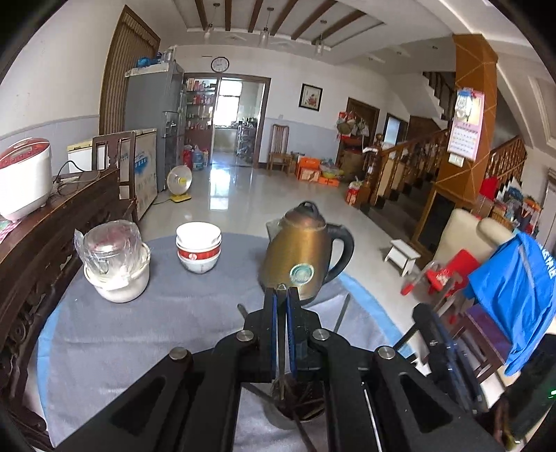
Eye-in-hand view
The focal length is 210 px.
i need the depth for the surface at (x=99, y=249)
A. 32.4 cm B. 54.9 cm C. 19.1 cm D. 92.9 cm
A
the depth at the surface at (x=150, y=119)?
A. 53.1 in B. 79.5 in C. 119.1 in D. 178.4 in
B
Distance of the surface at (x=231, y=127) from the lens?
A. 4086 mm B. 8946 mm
A
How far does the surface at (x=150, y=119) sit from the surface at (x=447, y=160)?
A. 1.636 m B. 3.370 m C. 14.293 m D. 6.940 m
B
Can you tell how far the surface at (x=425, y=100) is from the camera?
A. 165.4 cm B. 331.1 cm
B
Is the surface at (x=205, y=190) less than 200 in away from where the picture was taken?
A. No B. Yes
B
